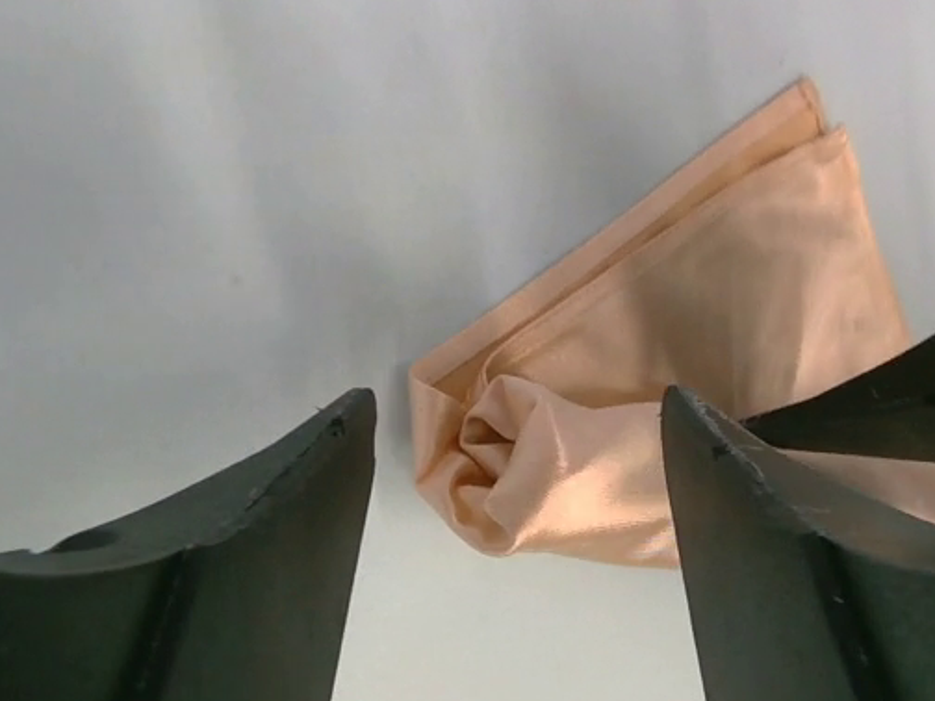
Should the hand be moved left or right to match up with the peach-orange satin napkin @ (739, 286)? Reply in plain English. The peach-orange satin napkin @ (739, 286) lies to the gripper's right.
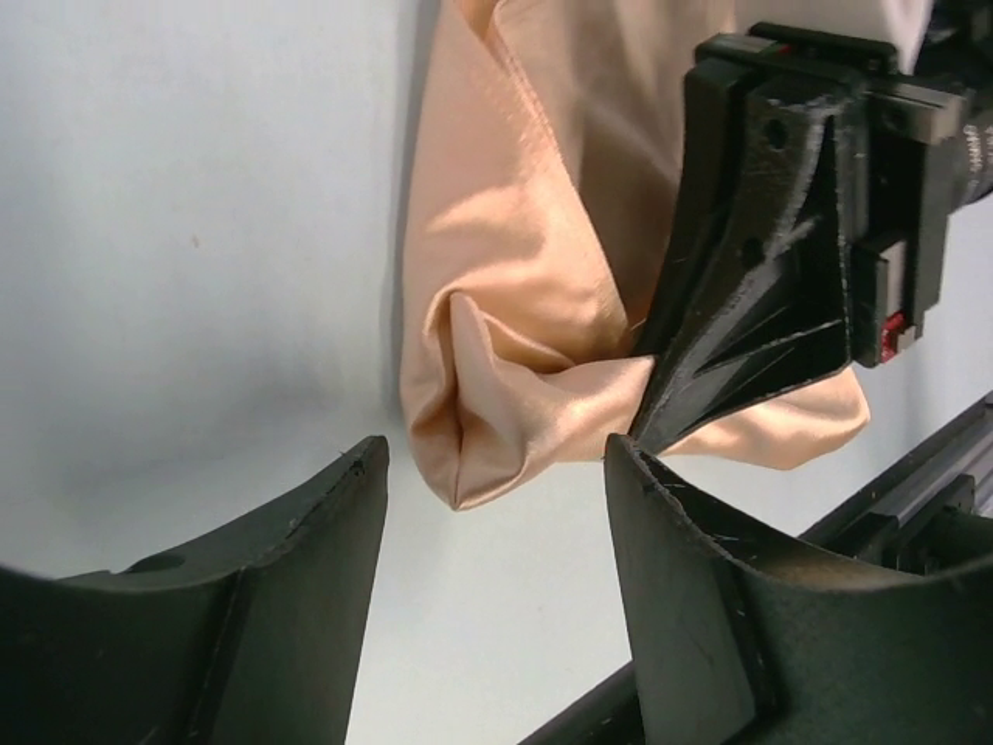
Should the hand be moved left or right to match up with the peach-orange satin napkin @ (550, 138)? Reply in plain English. The peach-orange satin napkin @ (550, 138) lies to the gripper's right.
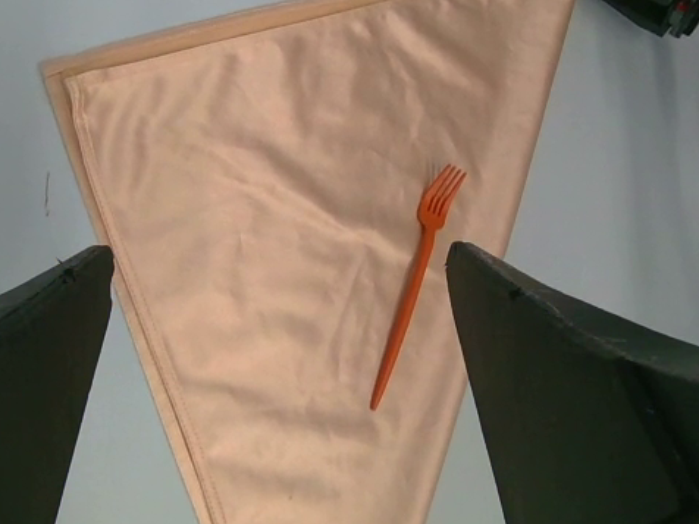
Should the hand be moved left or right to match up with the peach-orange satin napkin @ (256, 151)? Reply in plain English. The peach-orange satin napkin @ (256, 151) lies to the gripper's left.
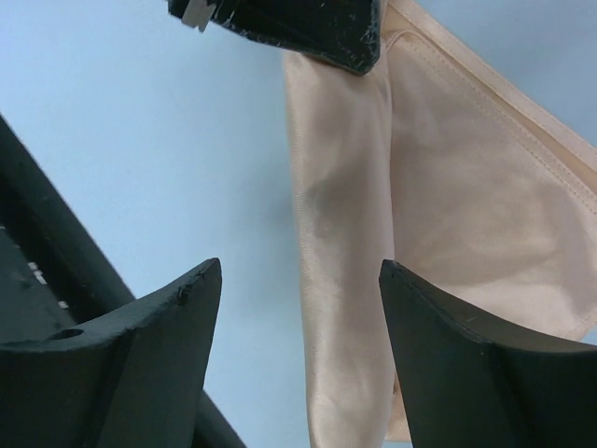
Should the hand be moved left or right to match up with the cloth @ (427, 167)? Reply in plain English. The cloth @ (427, 167) lies to the gripper's right.
